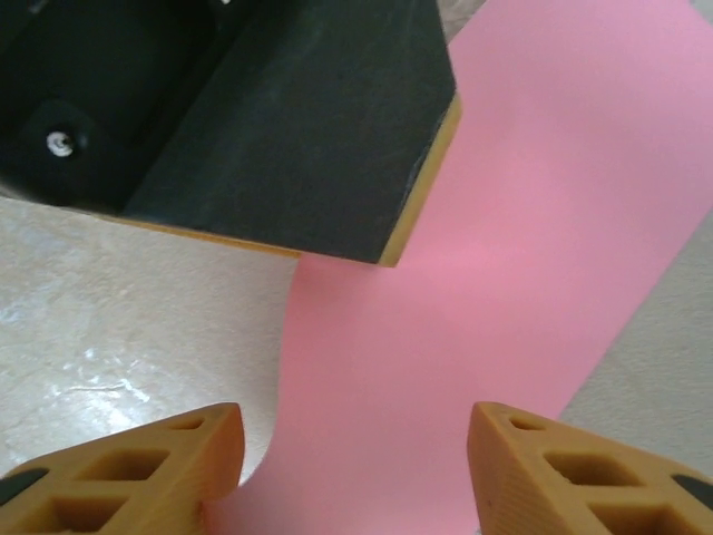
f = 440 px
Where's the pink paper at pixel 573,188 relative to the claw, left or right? For the pink paper at pixel 573,188, it's right.
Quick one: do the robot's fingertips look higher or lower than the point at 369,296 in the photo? The robot's fingertips are lower in the photo.
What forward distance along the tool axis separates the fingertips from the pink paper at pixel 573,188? About 7.1 centimetres, forward only.
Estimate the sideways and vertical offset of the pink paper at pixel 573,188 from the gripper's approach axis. It's 7.0 centimetres to the right and 3.0 centimetres up.
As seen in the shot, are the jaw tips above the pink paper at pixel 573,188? No.
